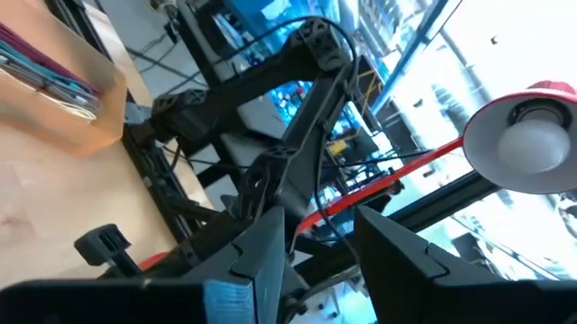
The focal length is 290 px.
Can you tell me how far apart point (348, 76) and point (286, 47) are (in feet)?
0.371

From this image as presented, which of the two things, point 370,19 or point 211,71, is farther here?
point 370,19

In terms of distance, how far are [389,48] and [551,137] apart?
13.708ft

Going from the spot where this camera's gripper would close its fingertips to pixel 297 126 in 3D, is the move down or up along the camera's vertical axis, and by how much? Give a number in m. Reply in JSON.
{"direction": "up", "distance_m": 0.064}

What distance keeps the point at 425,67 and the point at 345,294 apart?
10.191 ft

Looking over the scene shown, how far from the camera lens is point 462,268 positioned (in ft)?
0.203

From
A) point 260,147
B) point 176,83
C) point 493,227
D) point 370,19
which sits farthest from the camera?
point 370,19

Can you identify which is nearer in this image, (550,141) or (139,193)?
(550,141)

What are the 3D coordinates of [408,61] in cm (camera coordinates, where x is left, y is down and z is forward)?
(-155.9, -137.0, 383.8)

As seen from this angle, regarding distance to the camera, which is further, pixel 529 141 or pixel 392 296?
pixel 529 141

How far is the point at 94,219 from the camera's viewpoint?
402mm

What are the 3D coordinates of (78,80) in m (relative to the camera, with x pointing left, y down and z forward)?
(0.360, -0.144, 0.491)

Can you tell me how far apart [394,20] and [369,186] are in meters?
4.142

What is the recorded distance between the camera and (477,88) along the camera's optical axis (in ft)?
11.290

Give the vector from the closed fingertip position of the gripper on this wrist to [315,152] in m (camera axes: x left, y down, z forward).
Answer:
(-0.020, -0.034, 0.246)

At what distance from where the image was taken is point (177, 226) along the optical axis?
0.528 metres

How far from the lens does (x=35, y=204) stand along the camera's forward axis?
34.3cm

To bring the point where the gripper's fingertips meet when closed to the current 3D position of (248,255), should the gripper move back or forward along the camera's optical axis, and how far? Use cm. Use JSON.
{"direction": "back", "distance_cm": 4.1}

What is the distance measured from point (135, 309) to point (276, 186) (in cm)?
25.7

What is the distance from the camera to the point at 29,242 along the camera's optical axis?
1.041 ft

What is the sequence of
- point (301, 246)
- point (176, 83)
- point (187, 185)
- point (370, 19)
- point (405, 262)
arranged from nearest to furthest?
point (405, 262) < point (301, 246) < point (187, 185) < point (176, 83) < point (370, 19)

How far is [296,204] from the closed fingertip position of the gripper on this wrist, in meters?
0.210

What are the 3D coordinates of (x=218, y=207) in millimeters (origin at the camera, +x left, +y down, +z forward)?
(197, 116, 799)

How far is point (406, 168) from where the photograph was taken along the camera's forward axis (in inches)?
17.25

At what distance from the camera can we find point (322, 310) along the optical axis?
133.11 inches

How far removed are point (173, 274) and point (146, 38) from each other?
11.416ft

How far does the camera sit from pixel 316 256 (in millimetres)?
484
